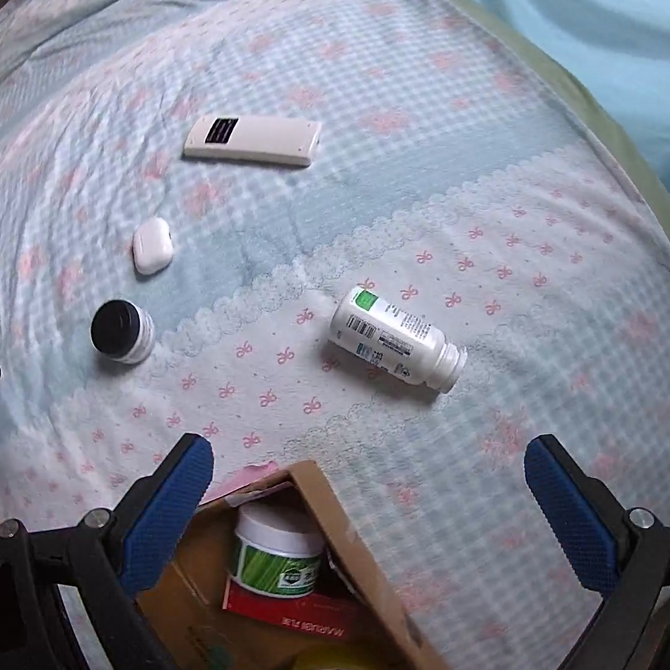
Length of the bottle?
107mm

How wide should I open the fingers to get around the bottle?
48mm

Say the depth of the bottle.
275mm

What distance separates the jar from the camera?
269mm

